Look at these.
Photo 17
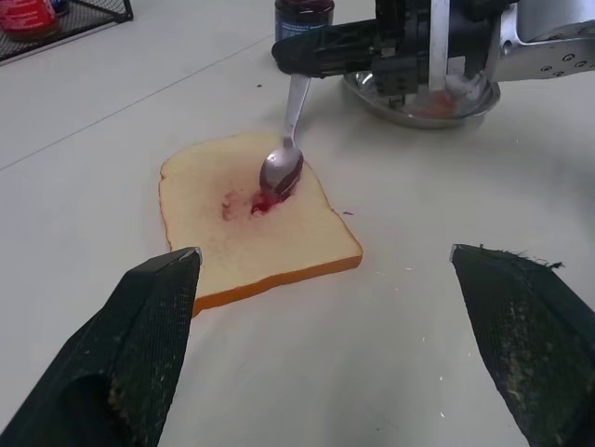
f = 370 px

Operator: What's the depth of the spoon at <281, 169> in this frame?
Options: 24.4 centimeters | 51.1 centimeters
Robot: 24.4 centimeters
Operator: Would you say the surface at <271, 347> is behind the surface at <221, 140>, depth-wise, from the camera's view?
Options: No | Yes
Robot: No
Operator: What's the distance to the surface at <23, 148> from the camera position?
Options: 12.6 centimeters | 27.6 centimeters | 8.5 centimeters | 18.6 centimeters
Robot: 27.6 centimeters
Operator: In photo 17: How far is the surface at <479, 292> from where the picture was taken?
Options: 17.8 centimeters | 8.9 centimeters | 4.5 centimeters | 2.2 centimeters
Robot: 8.9 centimeters
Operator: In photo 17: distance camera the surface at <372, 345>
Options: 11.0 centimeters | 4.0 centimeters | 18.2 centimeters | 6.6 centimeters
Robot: 18.2 centimeters
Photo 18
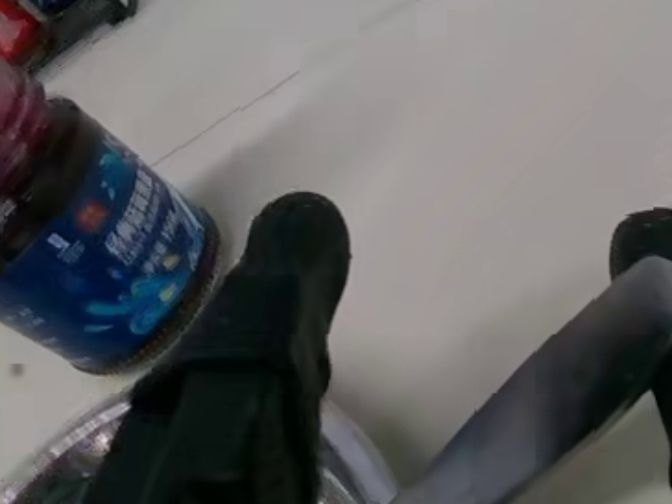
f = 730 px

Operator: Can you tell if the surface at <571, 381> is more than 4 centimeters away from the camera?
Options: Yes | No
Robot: Yes
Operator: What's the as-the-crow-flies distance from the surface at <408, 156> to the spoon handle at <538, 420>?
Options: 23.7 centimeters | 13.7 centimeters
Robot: 13.7 centimeters
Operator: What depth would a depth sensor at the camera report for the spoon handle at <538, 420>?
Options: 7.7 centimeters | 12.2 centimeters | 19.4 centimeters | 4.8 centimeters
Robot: 7.7 centimeters
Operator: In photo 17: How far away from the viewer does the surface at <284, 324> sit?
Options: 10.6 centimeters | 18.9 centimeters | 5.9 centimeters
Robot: 18.9 centimeters
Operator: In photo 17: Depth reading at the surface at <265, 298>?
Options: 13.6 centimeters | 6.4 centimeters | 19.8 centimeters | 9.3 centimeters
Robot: 19.8 centimeters
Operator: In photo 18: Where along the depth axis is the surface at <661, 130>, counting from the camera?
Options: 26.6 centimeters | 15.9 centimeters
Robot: 15.9 centimeters
